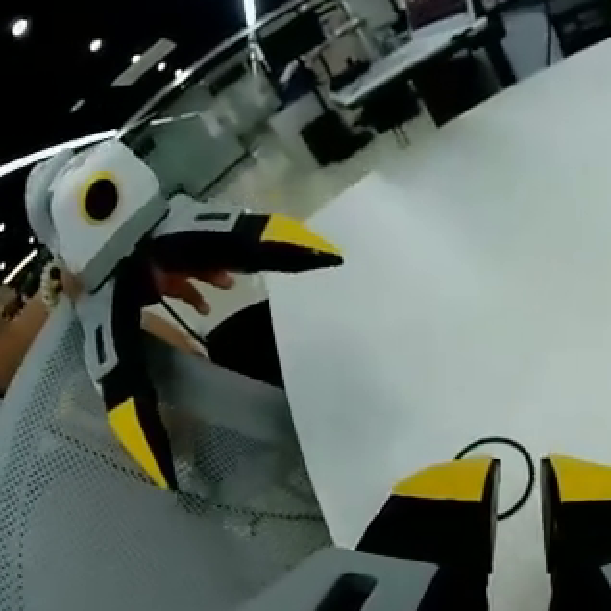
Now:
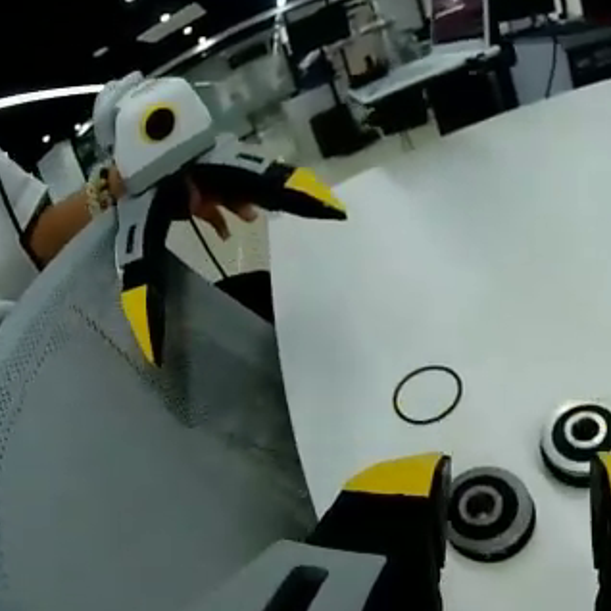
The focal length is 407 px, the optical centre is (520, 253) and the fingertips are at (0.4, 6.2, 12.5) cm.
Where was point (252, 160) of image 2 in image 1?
[215, 219]
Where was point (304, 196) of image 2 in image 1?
[287, 247]
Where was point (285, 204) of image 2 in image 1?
[265, 262]
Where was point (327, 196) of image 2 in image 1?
[315, 240]
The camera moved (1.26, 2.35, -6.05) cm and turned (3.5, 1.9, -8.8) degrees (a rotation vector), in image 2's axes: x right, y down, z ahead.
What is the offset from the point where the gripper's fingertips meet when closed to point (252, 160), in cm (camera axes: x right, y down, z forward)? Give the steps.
Match in image 1: (215, 219)
Lens distortion: too large to triangulate
Estimated depth ~ 22.5 cm
Right of the camera ~ -17.9 cm
Down from the camera ~ -6.2 cm
Offset = (right, down, depth) - fingertips = (-17.9, -6.2, 22.5) - (0.4, 6.2, 12.5) = (-18.3, -12.4, 10.0) cm
Is that point where the fingertips would close? no
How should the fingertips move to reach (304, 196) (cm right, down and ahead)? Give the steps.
Match in image 1: (287, 247)
Lens distortion: large, but it has little effect on this depth
Corrected for the turn = (287, 247) rotated by (-3.5, -1.9, 8.8) degrees = (271, 235)
Shift in y = 235 - 196 = 39 px
Pixels from centre = 235 - 253 = -18 px
Depth = (focal length * move down - pixels from centre * move ahead) / shift = (407 * 2.35 - (-18) * (-6.05)) / 39 = (956.45 - 108.9) / 39 = 847.55 / 39 = 21.7 cm
Right of the camera ~ -12.9 cm
Down from the camera ~ -3.4 cm
Offset = (right, down, depth) - fingertips = (-12.9, -3.4, 21.7) - (0.4, 6.2, 12.5) = (-13.3, -9.6, 9.2) cm
Is that point where the fingertips would close? no
